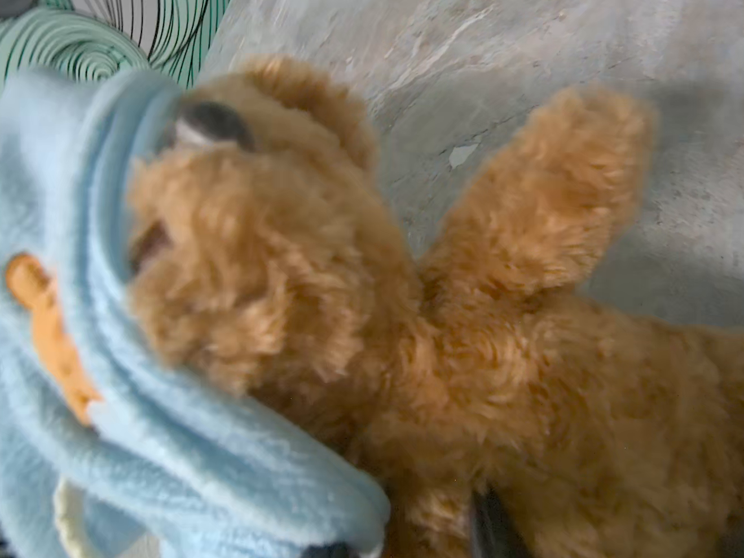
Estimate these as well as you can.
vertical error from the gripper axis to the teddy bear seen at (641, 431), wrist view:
Up: 1 centimetre.
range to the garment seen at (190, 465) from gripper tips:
5 centimetres.
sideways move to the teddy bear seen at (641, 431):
Right: 6 centimetres.
